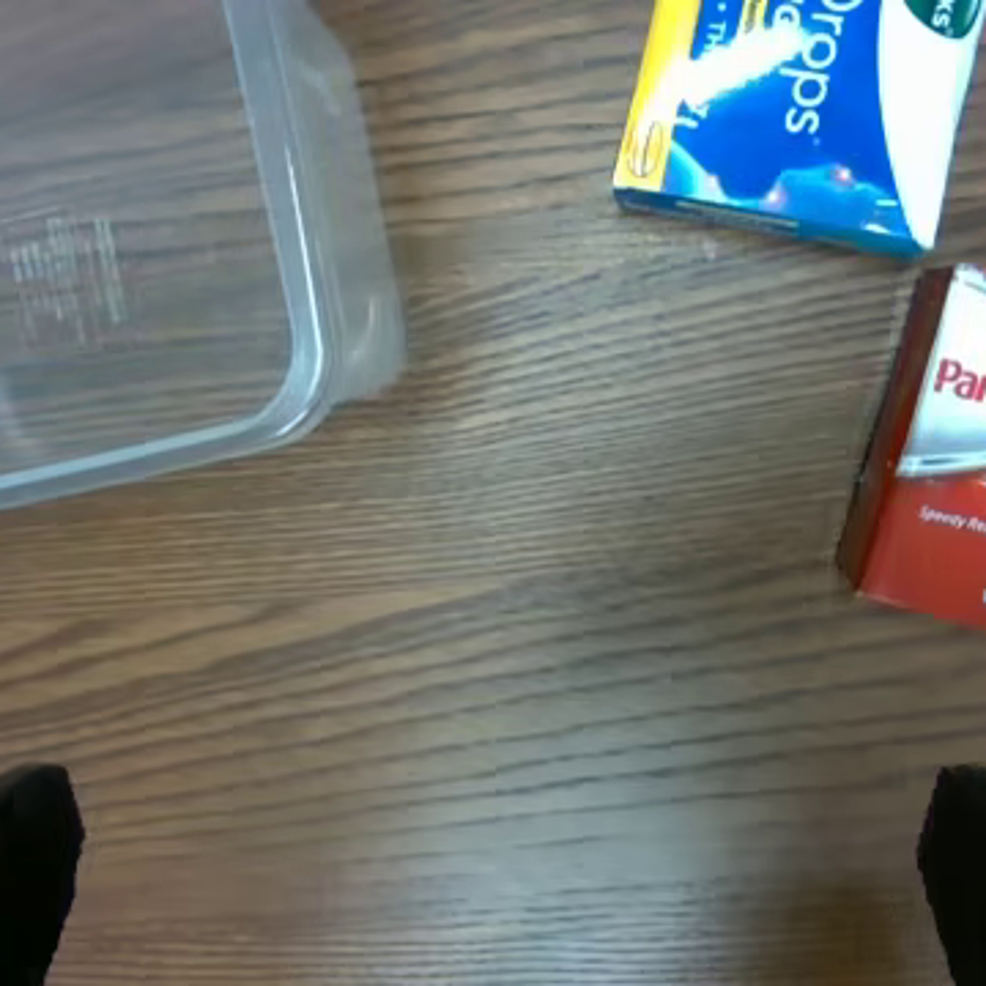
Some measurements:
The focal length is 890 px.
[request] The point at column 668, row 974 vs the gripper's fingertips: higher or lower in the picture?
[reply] In the picture, the point at column 668, row 974 appears lower than the gripper's fingertips.
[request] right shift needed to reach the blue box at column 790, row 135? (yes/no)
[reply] yes
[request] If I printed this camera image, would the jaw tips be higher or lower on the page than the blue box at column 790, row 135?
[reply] The jaw tips are lower in the camera image.
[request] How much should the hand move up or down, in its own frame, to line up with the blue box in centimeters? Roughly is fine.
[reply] According to the wrist camera, the blue box sits relative to the claw's center line at 6 centimetres up.
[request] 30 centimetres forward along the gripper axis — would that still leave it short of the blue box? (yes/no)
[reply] no
